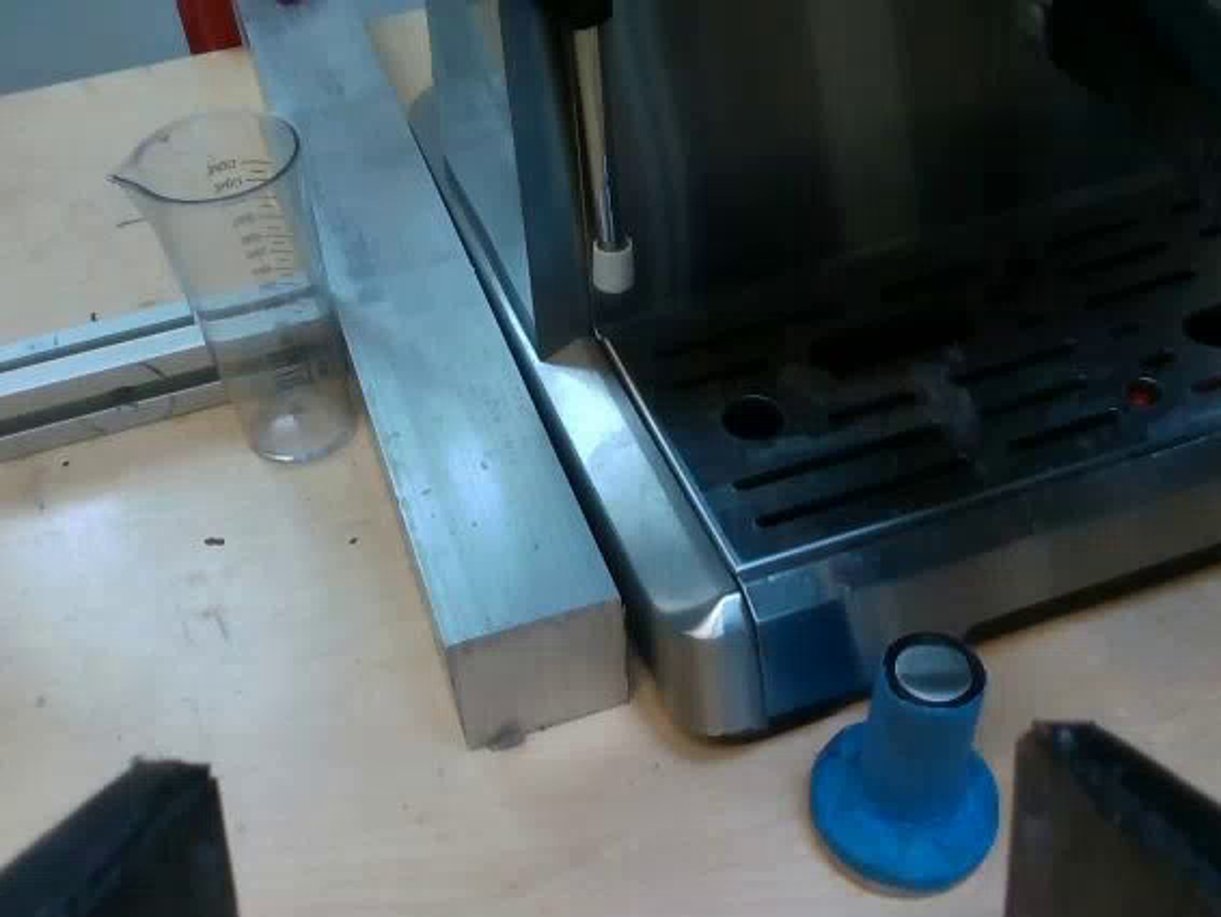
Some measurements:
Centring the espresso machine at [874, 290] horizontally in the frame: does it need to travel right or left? left
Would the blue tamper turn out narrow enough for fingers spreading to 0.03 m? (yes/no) No.
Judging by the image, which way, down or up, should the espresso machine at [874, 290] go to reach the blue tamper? down
